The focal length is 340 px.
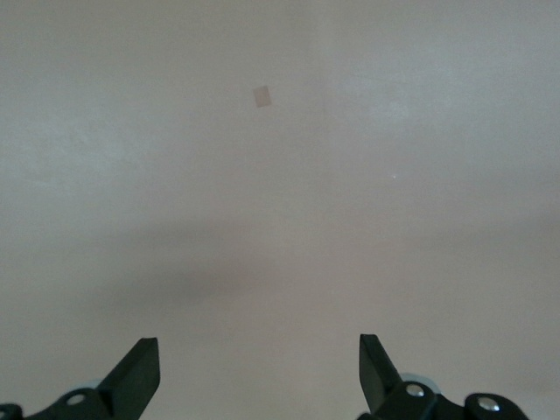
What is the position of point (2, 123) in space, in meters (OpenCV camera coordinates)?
(-0.442, -0.142, 0.530)

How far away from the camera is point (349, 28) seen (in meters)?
0.498

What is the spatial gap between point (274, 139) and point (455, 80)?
0.290 metres

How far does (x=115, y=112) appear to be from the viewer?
20.67 inches

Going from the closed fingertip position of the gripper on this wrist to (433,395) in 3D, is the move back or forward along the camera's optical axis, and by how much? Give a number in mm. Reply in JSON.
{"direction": "back", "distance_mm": 63}

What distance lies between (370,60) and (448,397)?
1.997ft

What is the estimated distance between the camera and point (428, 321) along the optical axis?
59.2 centimetres

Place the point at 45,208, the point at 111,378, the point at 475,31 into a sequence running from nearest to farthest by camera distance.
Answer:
the point at 111,378 < the point at 475,31 < the point at 45,208

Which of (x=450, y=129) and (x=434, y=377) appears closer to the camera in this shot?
(x=450, y=129)

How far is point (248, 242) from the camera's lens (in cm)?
56.6

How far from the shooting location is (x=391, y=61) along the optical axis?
506 millimetres

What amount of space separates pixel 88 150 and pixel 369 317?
1.783 ft

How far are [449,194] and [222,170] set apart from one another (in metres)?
0.367

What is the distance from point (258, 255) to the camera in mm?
571

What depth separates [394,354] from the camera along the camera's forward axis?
23.87 inches

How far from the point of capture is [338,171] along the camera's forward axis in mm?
541

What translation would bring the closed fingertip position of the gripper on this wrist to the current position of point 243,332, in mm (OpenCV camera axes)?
(-59, 149, 436)

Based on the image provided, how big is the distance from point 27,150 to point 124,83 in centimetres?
19.5

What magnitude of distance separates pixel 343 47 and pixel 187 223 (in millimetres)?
366

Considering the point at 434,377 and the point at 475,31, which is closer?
the point at 475,31

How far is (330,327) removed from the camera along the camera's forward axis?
1.957 feet

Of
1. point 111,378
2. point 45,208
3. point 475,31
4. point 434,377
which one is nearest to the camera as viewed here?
point 111,378

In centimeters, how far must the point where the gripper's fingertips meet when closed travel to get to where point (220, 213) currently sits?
40.7

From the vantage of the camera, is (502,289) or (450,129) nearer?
(450,129)

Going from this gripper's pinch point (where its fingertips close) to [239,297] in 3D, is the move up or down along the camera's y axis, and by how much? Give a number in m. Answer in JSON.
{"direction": "down", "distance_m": 0.082}

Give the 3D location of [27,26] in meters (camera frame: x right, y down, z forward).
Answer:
(-0.379, -0.278, 0.502)

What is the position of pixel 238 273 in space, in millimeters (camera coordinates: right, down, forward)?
(-75, 101, 577)
